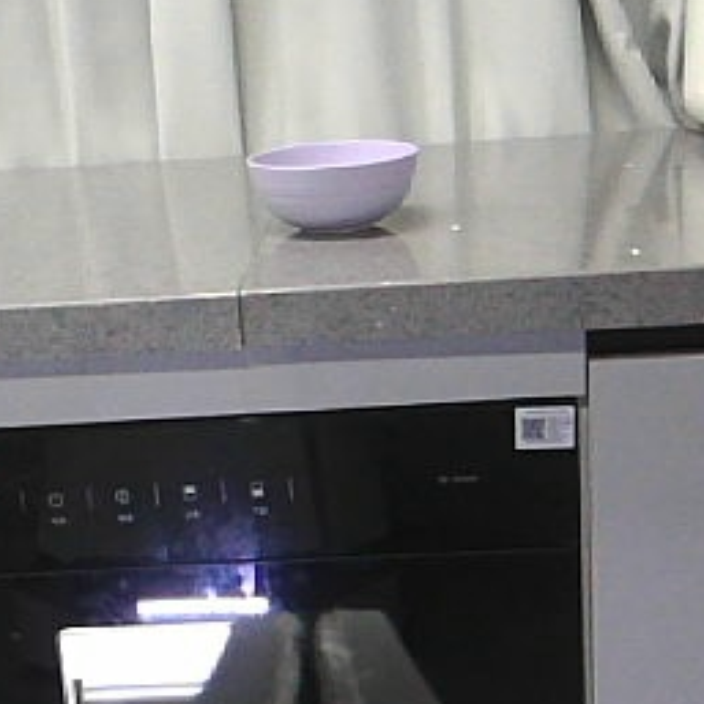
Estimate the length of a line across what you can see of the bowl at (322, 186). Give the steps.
Actual size ≈ 11.5 cm
Edges: (256, 186), (409, 186)
Size in pixels = 409 − 256 = 153 px
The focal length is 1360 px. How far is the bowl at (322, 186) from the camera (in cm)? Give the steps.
Distance from the camera = focal length × actual size ÷ size in pixels = 1360 × 11.5 ÷ 153 = 102.2 cm
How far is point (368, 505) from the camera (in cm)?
94.6
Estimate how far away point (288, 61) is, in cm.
148.9
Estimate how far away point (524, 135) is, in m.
1.483
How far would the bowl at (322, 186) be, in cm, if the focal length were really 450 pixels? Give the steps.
Distance from the camera = focal length × actual size ÷ size in pixels = 450 × 11.5 ÷ 153 = 33.8 cm
